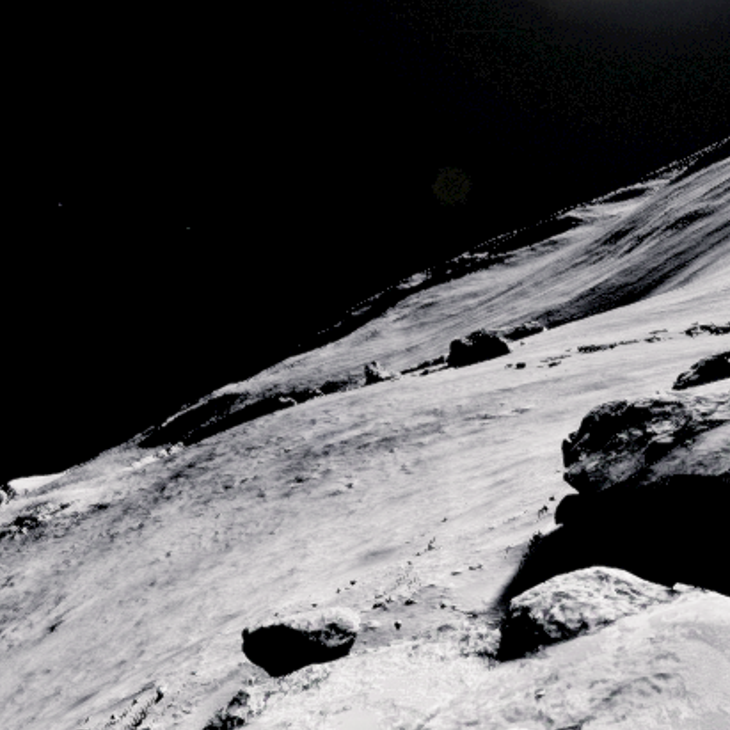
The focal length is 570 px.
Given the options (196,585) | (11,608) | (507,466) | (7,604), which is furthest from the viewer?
(7,604)

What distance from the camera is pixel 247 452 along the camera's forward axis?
40.6m

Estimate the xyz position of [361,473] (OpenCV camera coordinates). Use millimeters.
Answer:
(-34, 3302, 18513)

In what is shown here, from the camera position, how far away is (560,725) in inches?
50.4

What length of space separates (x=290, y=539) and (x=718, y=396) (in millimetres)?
11393

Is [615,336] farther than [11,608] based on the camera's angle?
Yes

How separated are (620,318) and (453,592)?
2159 inches

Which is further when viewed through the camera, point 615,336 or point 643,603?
point 615,336

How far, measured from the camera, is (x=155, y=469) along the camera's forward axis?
65.9 metres

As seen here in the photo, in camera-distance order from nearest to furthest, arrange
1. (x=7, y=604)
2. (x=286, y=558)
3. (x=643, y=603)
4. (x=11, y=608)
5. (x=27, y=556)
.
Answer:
(x=643, y=603), (x=286, y=558), (x=11, y=608), (x=7, y=604), (x=27, y=556)

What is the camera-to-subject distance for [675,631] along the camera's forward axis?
1.38 metres

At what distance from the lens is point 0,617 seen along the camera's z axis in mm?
24371

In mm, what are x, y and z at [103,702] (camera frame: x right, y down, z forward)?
(-2453, 3158, 6065)

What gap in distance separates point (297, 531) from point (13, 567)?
117 feet

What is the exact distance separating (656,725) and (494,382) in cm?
2773

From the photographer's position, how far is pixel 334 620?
2.85 m

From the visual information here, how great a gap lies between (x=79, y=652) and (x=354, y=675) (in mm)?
12866

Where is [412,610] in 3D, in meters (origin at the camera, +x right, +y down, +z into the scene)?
(0.33, 1.56, 3.92)

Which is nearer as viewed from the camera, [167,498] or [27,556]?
[167,498]

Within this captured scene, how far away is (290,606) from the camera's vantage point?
20.5 feet

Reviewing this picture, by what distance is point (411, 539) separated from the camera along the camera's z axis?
7333 millimetres

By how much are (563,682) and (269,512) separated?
18307 millimetres

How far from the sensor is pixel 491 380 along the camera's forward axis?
96.7ft
